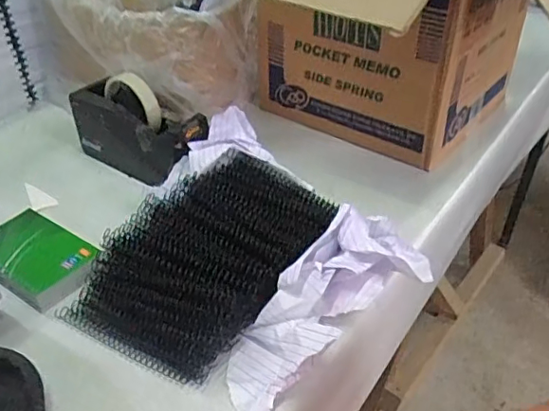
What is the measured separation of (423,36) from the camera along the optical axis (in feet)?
1.945

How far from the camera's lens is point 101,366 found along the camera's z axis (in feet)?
1.555

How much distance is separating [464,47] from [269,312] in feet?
1.276

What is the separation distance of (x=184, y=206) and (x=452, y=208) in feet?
1.081

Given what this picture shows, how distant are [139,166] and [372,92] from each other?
309mm

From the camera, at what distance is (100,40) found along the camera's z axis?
0.702 metres

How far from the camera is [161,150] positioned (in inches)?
25.17

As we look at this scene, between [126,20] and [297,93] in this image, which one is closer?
[126,20]

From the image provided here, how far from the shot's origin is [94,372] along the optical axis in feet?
1.538

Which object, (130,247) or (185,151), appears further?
(185,151)

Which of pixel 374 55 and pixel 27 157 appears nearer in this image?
pixel 374 55

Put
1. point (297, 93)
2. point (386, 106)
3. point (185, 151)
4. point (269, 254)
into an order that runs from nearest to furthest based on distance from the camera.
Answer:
point (269, 254), point (185, 151), point (386, 106), point (297, 93)

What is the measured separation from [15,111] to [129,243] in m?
0.421

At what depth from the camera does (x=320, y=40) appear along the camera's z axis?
2.267ft

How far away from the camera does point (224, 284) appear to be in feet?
1.598

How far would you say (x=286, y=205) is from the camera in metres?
0.569

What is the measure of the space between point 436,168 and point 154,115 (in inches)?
14.46

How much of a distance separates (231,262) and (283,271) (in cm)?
4.9

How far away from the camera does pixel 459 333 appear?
141.5cm

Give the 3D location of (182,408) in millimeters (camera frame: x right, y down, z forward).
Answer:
(-75, 167, 442)

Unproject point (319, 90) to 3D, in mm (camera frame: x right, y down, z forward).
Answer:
(62, -160, 745)

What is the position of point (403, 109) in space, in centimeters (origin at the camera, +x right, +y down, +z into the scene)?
(16.2, -12.1, 67.6)

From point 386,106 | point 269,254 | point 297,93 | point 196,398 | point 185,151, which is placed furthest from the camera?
point 297,93
